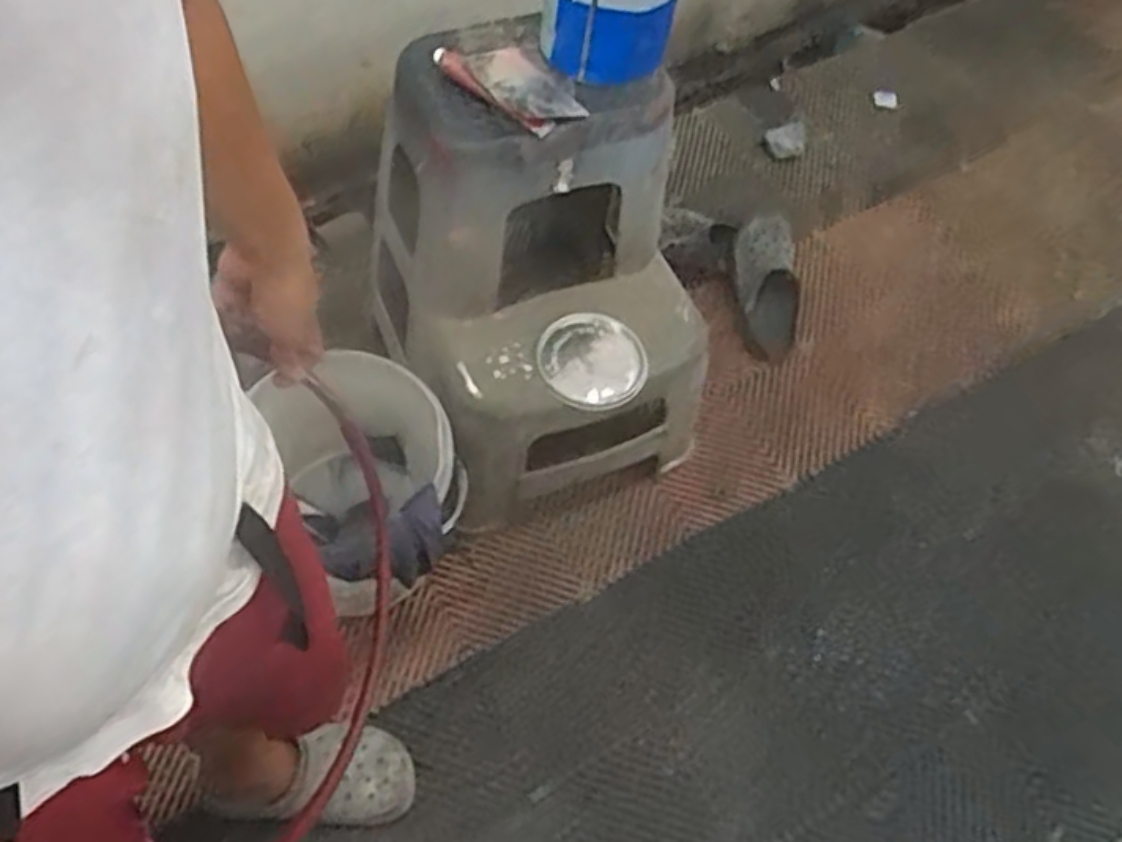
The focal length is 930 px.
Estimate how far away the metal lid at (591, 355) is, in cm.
130.6
